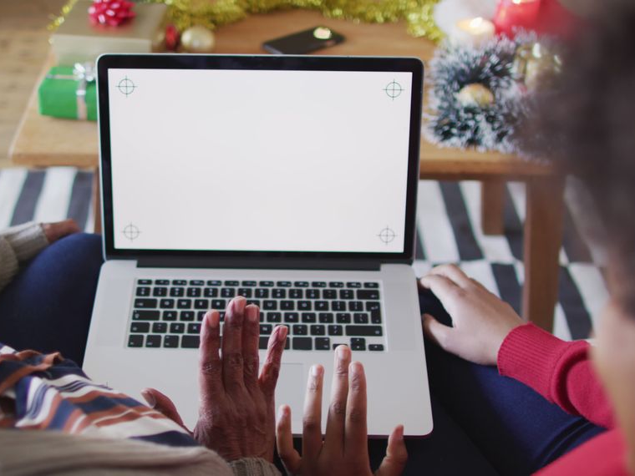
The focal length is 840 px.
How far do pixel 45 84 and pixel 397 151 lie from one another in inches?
21.8

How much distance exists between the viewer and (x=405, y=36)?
1544 mm

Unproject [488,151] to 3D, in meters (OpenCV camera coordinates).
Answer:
(0.25, -0.13, 1.25)

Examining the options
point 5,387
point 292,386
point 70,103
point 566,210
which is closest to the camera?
point 566,210

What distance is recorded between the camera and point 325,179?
106 centimetres

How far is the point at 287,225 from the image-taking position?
108cm

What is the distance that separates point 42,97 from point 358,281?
564mm

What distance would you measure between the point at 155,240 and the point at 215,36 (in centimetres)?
58

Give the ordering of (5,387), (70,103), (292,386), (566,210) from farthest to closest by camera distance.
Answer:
(70,103), (292,386), (5,387), (566,210)

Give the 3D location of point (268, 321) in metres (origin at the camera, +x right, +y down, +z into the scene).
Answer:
(-0.06, 0.10, 1.03)

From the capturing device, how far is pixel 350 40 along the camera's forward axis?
153 cm

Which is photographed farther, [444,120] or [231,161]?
[444,120]

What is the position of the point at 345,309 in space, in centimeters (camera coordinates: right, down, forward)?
(3, 9, 105)

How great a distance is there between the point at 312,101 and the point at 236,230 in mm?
190

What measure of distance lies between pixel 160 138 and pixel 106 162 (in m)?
0.07

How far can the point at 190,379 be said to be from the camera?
95 cm

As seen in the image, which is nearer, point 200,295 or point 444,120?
point 200,295

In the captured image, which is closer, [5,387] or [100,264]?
[5,387]

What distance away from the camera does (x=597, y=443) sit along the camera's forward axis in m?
0.70

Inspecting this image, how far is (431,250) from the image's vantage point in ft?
6.82

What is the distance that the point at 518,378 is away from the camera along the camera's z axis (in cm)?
96

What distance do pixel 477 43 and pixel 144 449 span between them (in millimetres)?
964

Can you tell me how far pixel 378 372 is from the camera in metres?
0.97
